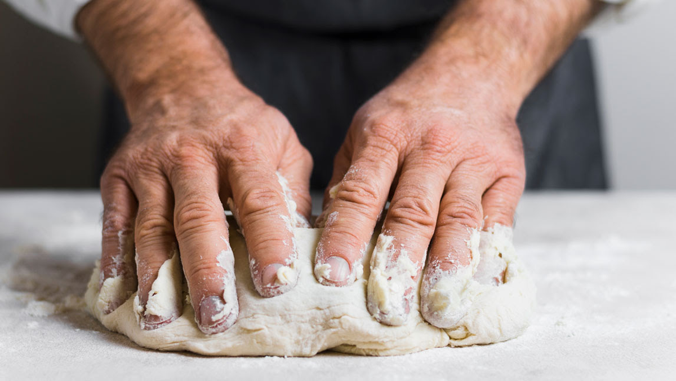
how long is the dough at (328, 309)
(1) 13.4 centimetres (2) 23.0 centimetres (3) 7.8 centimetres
(2)
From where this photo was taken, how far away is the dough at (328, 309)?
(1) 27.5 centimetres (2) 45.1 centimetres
(2)
